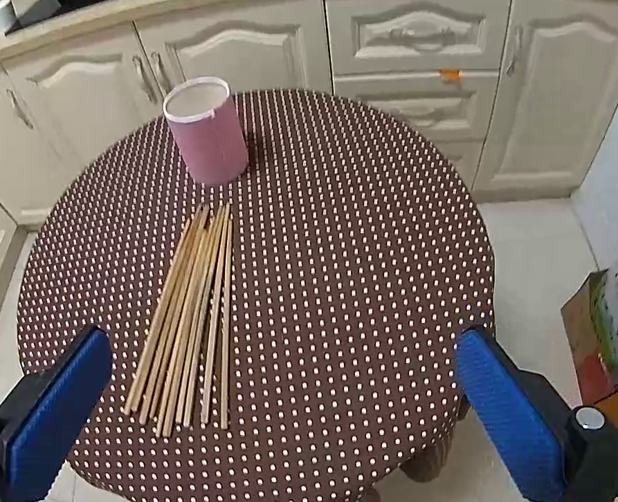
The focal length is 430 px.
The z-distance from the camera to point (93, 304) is 17.2 inches.
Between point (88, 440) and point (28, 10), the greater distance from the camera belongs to point (28, 10).
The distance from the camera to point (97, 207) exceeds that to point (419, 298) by 4.4 inches.
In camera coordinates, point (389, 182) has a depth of 19.2 inches.
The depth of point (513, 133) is 40.3 inches.
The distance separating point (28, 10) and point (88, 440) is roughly 44.0 inches.
